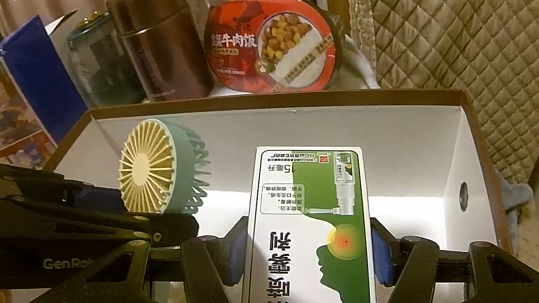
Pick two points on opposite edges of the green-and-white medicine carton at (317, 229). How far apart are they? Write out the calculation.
Actual size ≈ 4.8 cm
Endpoints: (248, 228), (371, 231)
Apparent size = √((371 − 248)² + (231 − 228)²) = 123 px
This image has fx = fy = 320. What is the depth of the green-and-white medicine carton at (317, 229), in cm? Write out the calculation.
Distance = focal length × actual size / apparent size = 320 × 4.8 / 123 = 12.5 cm
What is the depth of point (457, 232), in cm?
20.8
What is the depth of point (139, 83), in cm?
46.8
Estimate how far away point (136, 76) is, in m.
0.460
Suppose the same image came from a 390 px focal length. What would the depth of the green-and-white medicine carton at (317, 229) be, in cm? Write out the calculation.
Distance = focal length × actual size / apparent size = 390 × 4.8 / 123 = 15.2 cm
